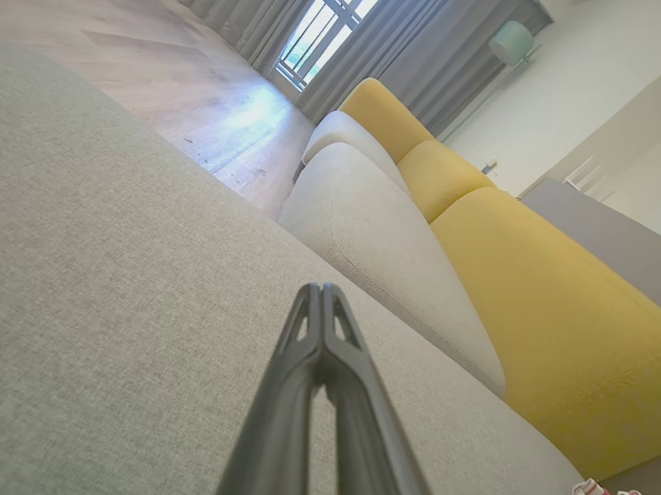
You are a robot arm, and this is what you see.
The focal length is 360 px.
[request] depth of the point at <177, 207>
[A] 20.0 inches
[B] 11.3 inches
[reply] [B]
[request] The point at <528, 303> is how far from the camera?
[A] 9.6 inches
[B] 37.2 inches
[C] 18.9 inches
[reply] [B]
[request] Where along the depth axis is the point at <257, 224>, counting from the camera?
[A] 14.8 inches
[B] 25.2 inches
[reply] [A]
